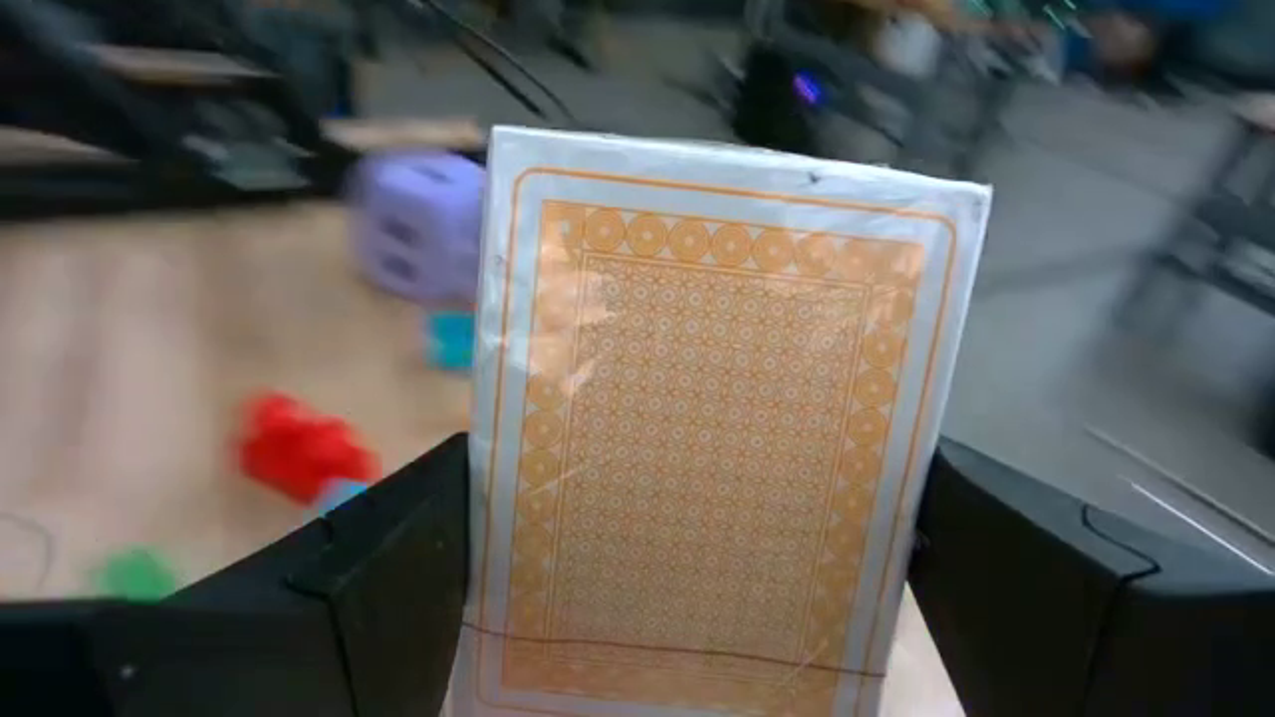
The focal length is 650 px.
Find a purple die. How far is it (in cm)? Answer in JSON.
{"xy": [419, 192], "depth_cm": 42.2}
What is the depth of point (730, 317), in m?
0.084
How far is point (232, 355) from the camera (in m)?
0.385
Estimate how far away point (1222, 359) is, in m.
2.350
